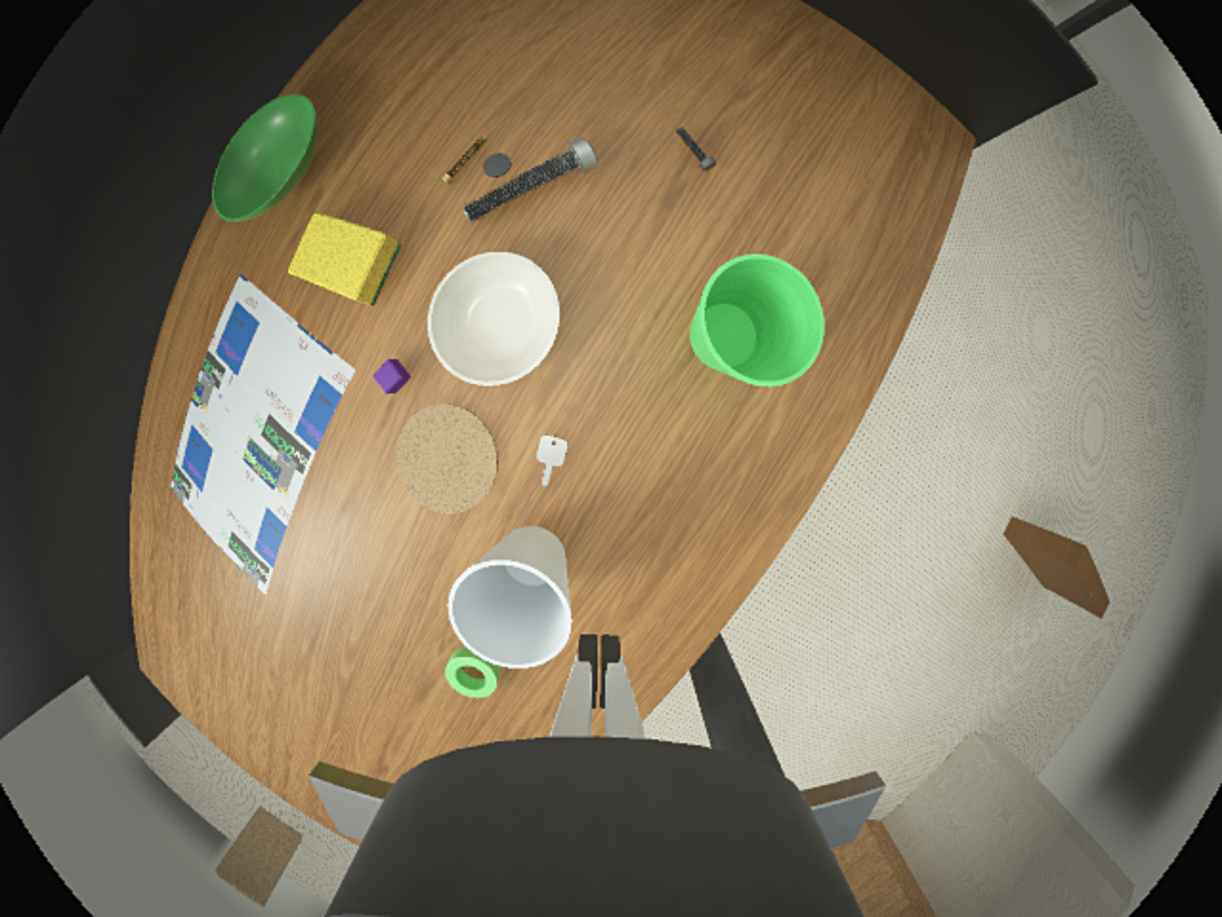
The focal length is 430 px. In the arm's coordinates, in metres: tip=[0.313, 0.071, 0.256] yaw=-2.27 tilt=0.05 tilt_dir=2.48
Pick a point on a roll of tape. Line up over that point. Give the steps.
Roll of tape: pixel (466, 681)
Spot straight below the gripper: (601, 496)
Error right in the picture ≈ -0.133 m
Error up in the picture ≈ -0.198 m
Picture right, in the arm's axes = (cos(yaw), sin(yaw)) = (cos(-2.27), sin(-2.27)) = (-0.644, -0.765)
Picture up, in the arm's axes = (-sin(yaw), cos(yaw)) = (0.765, -0.644)
Move = error right · picture right + error up · picture up = -0.133 · (-0.644, -0.765) + (-0.198) · (0.765, -0.644) = (-0.066, 0.229) m
New position = tip + move = (0.313, 0.071) + (-0.066, 0.229) = (0.247, 0.300) m
Length of the move = √((-0.066)² + 0.229²) = 0.238 m
Lined up to begin with (within 0.02 m)? 0.238 ≥ 0.02, so no
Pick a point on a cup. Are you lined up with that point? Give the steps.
Cup: pixel (514, 600)
Spot straight below the gripper: (601, 496)
Error right in the picture ≈ -0.070 m
Error up in the picture ≈ -0.084 m
Picture right, in the arm's axes = (cos(yaw), sin(yaw)) = (cos(-2.27), sin(-2.27)) = (-0.644, -0.765)
Picture up, in the arm's axes = (-sin(yaw), cos(yaw)) = (0.765, -0.644)
Move = error right · picture right + error up · picture up = -0.070 · (-0.644, -0.765) + (-0.084) · (0.765, -0.644) = (-0.019, 0.108) m
New position = tip + move = (0.313, 0.071) + (-0.019, 0.108) = (0.294, 0.179) m
Length of the move = √((-0.019)² + 0.108²) = 0.110 m
Lined up (within 0.02 m)? 0.110 ≥ 0.02, so no
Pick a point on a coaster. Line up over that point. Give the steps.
Coaster: pixel (447, 459)
Spot straight below the gripper: (601, 496)
Error right in the picture ≈ -0.131 m
Error up in the picture ≈ 0.028 m
Picture right, in the arm's axes = (cos(yaw), sin(yaw)) = (cos(-2.27), sin(-2.27)) = (-0.644, -0.765)
Picture up, in the arm's axes = (-sin(yaw), cos(yaw)) = (0.765, -0.644)
Move = error right · picture right + error up · picture up = -0.131 · (-0.644, -0.765) + 0.028 · (0.765, -0.644) = (0.106, 0.082) m
New position = tip + move = (0.313, 0.071) + (0.106, 0.082) = (0.419, 0.153) m
Length of the move = √(0.106² + 0.082²) = 0.134 m
Lined up to begin with (within 0.02 m)? 0.134 ≥ 0.02, so no
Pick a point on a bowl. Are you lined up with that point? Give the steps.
Bowl: pixel (493, 318)
Spot straight below the gripper: (601, 496)
Error right in the picture ≈ -0.092 m
Error up in the picture ≈ 0.146 m
Picture right, in the arm's axes = (cos(yaw), sin(yaw)) = (cos(-2.27), sin(-2.27)) = (-0.644, -0.765)
Picture up, in the arm's axes = (-sin(yaw), cos(yaw)) = (0.765, -0.644)
Move = error right · picture right + error up · picture up = -0.092 · (-0.644, -0.765) + 0.146 · (0.765, -0.644) = (0.171, -0.024) m
New position = tip + move = (0.313, 0.071) + (0.171, -0.024) = (0.484, 0.047) m
Length of the move = √(0.171² + (-0.024)²) = 0.173 m
Lined up (within 0.02 m)? 0.173 ≥ 0.02, so no
